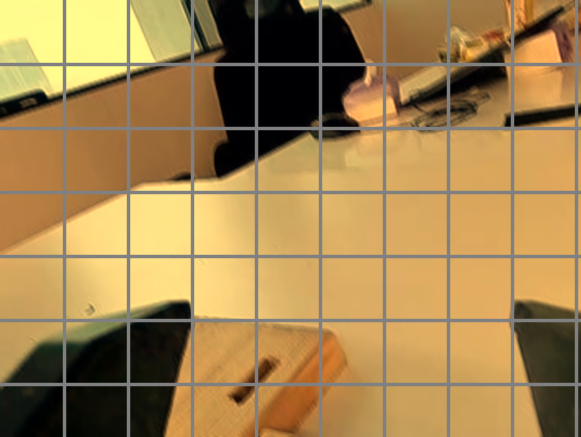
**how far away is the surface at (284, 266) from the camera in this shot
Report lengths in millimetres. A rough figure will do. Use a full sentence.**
From the viewpoint of this photo, the surface at (284, 266) is 470 millimetres away.

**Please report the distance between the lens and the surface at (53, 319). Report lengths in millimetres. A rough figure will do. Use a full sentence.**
The estimated depth of the surface at (53, 319) from the camera is 549 millimetres.

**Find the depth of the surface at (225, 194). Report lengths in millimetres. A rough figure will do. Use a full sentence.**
From where the picture was taken, the surface at (225, 194) is about 795 millimetres away.

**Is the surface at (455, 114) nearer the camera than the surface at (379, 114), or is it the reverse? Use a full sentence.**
Of the surface at (455, 114) and the surface at (379, 114), the lower depth value goes to the surface at (455, 114).

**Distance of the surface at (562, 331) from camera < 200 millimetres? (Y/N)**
Y

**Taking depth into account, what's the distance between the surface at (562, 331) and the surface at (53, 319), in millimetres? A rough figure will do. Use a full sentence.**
The actual distance between the surface at (562, 331) and the surface at (53, 319) is close to 561 millimetres.

